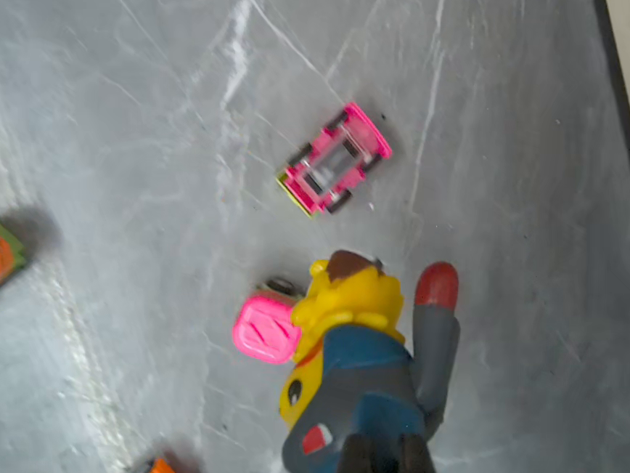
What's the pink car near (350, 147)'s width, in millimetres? Approximately 27mm
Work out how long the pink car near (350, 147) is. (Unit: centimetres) Approximately 4.9cm
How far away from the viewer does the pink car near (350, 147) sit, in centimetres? Approximately 22.1cm
